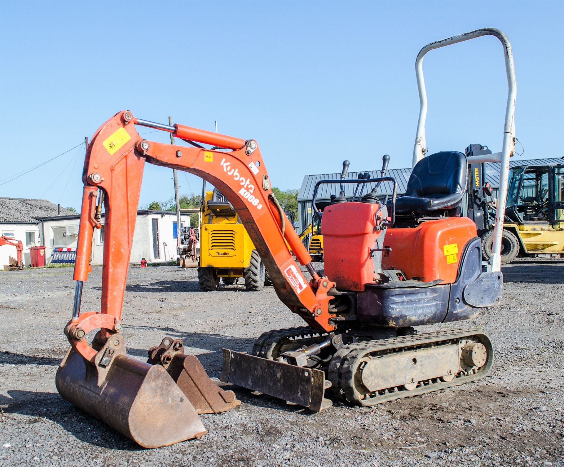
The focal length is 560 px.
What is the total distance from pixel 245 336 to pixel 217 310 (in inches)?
109

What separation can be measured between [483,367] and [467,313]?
53 cm

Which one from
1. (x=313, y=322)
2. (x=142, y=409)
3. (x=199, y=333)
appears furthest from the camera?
(x=199, y=333)

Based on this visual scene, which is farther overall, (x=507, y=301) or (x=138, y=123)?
(x=507, y=301)

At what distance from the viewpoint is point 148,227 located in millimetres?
31844

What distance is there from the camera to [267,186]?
494cm

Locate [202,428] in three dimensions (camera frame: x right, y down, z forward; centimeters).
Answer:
(-56, 137, 391)

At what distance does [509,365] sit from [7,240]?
29.3 m

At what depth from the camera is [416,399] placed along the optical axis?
15.6 ft

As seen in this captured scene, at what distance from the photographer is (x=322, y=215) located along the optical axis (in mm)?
5504

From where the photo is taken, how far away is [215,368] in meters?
5.88

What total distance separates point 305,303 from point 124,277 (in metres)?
1.68

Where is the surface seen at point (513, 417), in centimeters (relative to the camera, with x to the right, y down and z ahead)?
(174, 139, 420)

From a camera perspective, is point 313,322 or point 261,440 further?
point 313,322

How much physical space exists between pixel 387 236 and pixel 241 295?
746cm

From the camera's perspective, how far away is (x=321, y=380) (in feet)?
14.1

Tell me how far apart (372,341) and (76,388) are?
8.19ft

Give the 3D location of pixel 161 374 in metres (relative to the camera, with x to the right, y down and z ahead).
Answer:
(-0.84, 0.98, 3.88)

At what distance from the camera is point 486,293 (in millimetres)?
5723

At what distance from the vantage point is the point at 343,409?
14.7 ft

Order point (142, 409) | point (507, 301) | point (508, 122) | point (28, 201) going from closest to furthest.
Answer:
point (142, 409), point (508, 122), point (507, 301), point (28, 201)

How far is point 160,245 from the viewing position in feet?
107

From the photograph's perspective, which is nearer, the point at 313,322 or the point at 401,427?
the point at 401,427
